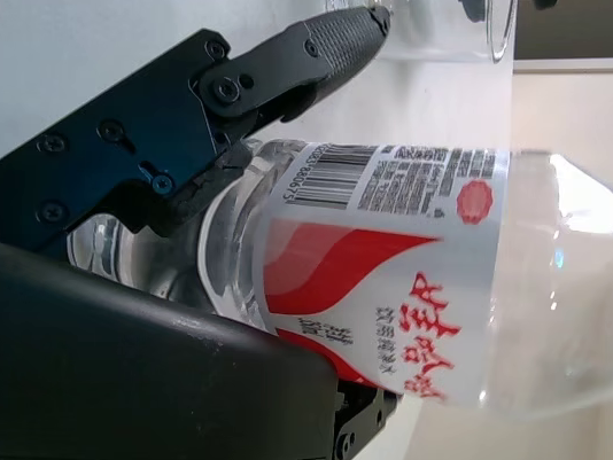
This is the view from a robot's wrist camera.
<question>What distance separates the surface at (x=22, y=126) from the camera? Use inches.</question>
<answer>4.7 in</answer>
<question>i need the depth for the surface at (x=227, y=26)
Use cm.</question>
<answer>17.5 cm</answer>
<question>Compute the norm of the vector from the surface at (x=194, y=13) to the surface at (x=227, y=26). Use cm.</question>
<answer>1.7 cm</answer>
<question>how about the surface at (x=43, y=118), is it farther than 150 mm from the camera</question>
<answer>No</answer>
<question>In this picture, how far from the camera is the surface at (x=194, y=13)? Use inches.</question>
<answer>6.3 in</answer>
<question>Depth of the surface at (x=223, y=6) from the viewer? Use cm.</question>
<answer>17.1 cm</answer>
